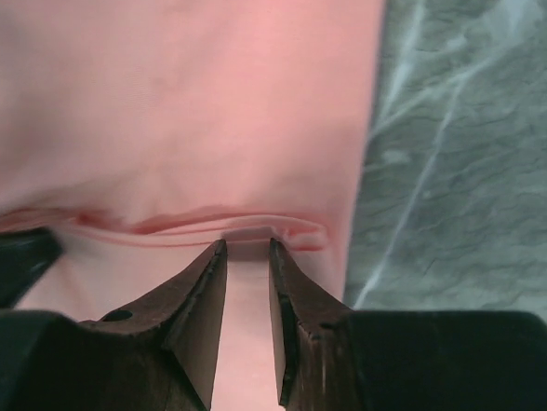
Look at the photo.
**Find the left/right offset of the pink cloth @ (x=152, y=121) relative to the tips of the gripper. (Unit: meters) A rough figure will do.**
Around 0.04 meters to the left.

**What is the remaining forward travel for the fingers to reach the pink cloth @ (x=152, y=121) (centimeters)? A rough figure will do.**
It's 4 centimeters.

